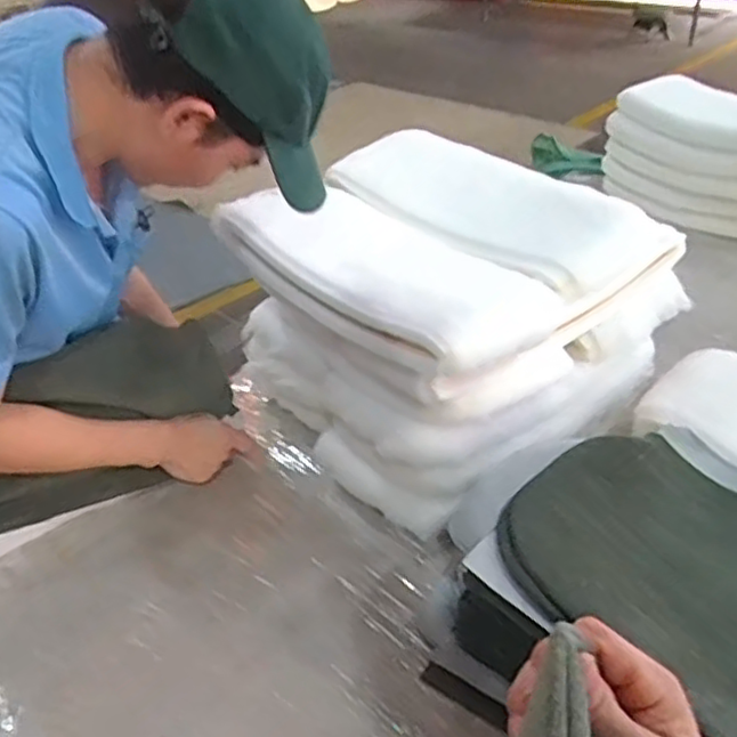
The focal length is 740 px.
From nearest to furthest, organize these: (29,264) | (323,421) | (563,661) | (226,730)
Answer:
(563,661) < (29,264) < (226,730) < (323,421)

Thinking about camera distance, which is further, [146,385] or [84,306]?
[146,385]

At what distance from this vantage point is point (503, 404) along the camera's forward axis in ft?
2.851

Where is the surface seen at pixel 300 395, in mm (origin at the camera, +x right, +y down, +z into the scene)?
(-95, 38, 1045)

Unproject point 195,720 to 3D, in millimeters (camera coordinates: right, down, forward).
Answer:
(-180, 367, 776)

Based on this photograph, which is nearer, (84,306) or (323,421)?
(84,306)

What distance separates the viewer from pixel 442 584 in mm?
895

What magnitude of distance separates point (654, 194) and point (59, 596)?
140.4cm

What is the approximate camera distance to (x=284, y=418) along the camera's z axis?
3.719 feet

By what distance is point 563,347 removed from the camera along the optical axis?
919mm

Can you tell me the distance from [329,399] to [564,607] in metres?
0.417

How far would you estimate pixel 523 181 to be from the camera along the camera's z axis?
105.0 centimetres

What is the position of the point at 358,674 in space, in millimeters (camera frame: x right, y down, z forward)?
(-10, 329, 799)

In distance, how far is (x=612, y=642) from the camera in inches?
15.12

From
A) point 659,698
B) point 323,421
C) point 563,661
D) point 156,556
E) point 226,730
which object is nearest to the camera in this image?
point 563,661

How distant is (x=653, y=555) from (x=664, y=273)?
400mm

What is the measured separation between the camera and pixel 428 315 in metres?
0.764

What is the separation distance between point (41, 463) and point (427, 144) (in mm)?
694

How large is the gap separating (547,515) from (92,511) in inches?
24.17

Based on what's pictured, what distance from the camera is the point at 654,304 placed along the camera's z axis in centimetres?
96.6

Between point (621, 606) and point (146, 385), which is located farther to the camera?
point (146, 385)

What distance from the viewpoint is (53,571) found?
0.940 meters

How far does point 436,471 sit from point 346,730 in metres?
0.298
